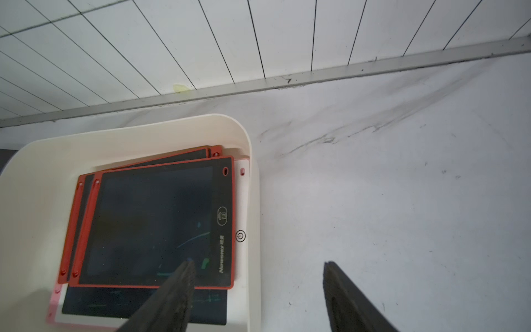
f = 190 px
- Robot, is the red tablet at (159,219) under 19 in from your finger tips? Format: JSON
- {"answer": true}
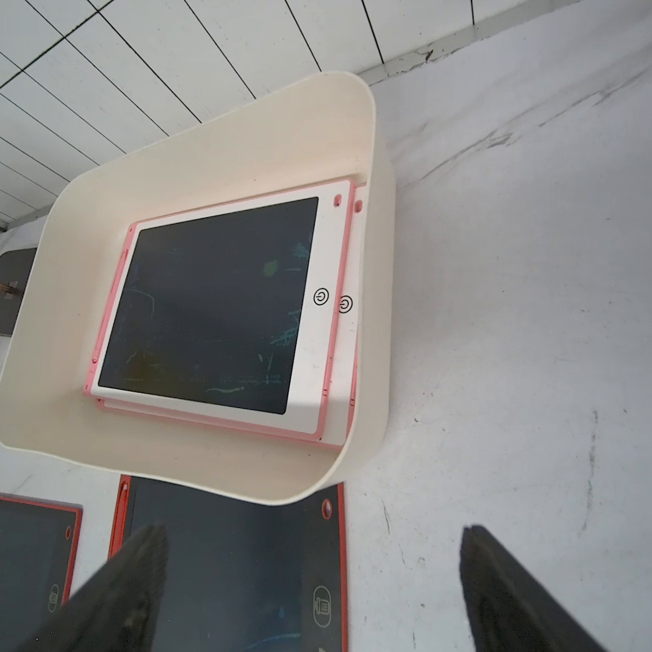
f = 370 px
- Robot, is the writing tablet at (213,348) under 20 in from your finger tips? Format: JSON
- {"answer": true}
